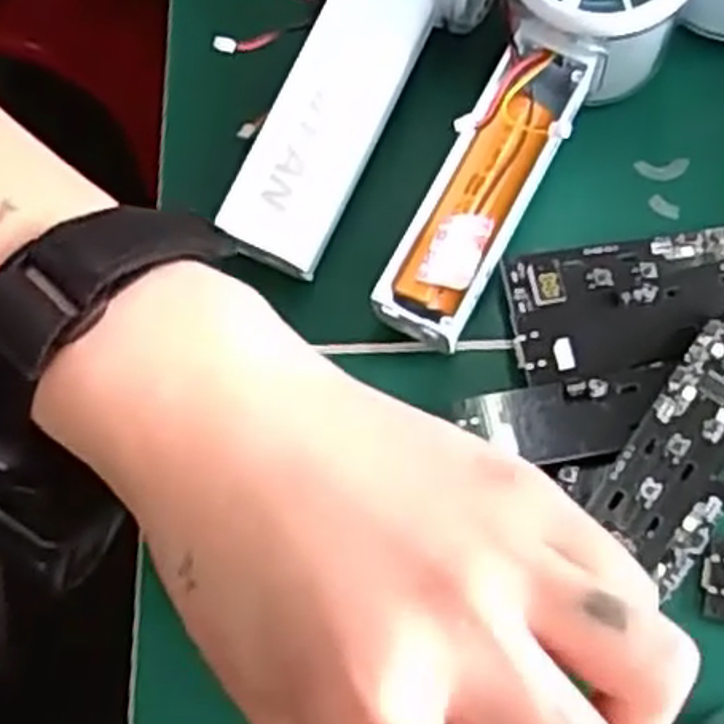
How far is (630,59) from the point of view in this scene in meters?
0.324

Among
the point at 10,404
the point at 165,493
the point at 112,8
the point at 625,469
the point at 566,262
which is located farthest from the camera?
the point at 112,8

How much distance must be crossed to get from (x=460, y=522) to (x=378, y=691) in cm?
4.1

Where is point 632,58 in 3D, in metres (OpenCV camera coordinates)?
(0.085, -0.096, 0.324)

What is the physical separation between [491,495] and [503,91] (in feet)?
0.438

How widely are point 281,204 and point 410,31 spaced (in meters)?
0.069

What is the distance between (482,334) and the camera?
13.10 inches

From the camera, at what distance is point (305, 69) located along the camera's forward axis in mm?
319

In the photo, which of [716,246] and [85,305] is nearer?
[85,305]

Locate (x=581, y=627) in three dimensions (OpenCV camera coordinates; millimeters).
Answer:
(45, 54, 218)

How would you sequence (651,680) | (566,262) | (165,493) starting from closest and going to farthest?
(651,680) → (165,493) → (566,262)

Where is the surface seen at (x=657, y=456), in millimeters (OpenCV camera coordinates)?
(82, 26, 294)

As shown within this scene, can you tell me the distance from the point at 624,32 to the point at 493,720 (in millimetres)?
191

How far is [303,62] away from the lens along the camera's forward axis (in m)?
0.319

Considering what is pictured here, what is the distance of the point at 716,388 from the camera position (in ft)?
0.980

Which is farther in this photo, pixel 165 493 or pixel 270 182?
pixel 270 182

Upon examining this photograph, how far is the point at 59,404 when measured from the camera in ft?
0.826

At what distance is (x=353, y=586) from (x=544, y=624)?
0.041 metres

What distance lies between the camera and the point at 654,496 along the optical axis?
290 millimetres

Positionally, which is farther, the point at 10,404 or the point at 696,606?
the point at 696,606

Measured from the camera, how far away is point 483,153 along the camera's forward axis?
30.9cm

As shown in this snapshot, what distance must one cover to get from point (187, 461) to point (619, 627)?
0.317ft

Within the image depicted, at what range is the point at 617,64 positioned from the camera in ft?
1.067
